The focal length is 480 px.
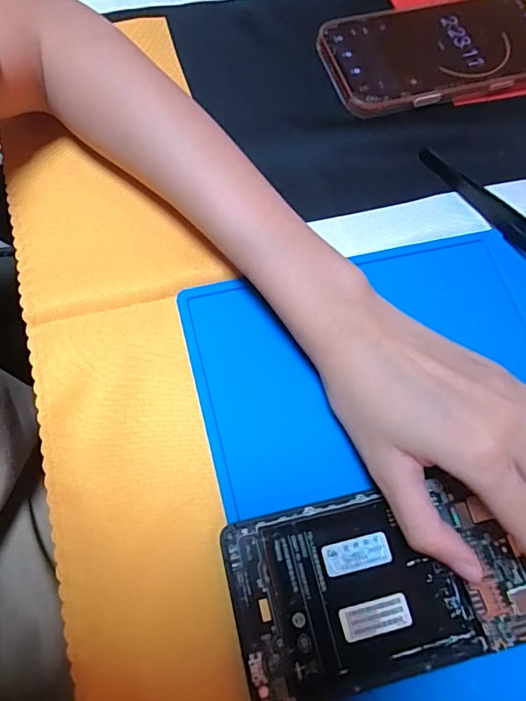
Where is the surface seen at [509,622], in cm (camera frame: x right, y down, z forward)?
(10.4, 11.6, 22.5)

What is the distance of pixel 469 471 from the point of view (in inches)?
7.79

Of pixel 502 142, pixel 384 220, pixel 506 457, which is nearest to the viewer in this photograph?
pixel 506 457

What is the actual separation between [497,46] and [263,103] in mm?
173

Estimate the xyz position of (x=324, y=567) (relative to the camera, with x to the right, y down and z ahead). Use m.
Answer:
(0.027, 0.096, 0.225)

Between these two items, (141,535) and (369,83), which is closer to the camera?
(141,535)

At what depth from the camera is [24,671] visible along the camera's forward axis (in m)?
0.292

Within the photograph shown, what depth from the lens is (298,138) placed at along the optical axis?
0.304m

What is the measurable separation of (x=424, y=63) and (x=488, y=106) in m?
0.056

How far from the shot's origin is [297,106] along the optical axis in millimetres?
315

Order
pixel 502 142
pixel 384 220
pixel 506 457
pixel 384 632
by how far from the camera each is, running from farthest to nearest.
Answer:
pixel 502 142 → pixel 384 220 → pixel 384 632 → pixel 506 457

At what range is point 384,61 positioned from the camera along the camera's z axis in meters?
0.318

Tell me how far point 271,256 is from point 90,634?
0.610 ft

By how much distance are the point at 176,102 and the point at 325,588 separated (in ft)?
0.811

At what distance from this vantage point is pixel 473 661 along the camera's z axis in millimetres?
227

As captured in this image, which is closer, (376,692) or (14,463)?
(376,692)

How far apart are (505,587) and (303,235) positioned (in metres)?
0.183

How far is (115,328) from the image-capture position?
0.814 ft

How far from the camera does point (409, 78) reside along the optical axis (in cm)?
31.7

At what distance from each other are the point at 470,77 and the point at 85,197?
0.883ft

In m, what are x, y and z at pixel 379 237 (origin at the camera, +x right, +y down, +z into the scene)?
(0.069, -0.069, 0.290)

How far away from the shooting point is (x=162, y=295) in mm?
258

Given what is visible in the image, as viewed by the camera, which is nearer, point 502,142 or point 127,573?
point 127,573
